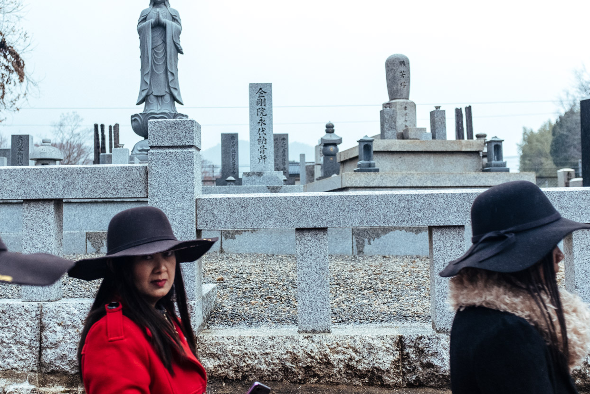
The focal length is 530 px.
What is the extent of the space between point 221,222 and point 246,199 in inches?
8.2

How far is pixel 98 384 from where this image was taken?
1.54 meters

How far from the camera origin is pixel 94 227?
9.18 m

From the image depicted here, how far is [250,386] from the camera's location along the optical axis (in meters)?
3.21

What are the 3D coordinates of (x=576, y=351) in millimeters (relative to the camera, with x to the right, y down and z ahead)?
(782, 427, 1502)

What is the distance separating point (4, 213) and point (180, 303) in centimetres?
930

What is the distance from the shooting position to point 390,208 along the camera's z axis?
10.4 ft

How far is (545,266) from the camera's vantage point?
1.52 m

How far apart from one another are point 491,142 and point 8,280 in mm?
11331

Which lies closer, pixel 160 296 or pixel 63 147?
pixel 160 296

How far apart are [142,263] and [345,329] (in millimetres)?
1863

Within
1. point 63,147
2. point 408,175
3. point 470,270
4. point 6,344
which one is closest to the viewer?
point 470,270

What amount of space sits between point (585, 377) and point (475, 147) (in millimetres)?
8881

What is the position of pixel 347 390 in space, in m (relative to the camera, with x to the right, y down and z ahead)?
(0.31, 1.14, 3.15)

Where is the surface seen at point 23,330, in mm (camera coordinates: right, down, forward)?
(-1620, 794, 3108)

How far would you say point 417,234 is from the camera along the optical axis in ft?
28.2

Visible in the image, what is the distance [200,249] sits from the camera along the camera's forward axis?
213 centimetres

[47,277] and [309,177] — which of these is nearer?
[47,277]

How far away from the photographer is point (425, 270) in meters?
6.53

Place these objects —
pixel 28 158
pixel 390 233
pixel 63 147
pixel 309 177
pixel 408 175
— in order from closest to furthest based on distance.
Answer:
pixel 390 233, pixel 408 175, pixel 28 158, pixel 309 177, pixel 63 147

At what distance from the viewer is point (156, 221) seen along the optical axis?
180cm

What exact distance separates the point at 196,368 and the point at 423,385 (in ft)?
6.17

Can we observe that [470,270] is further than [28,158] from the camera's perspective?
No
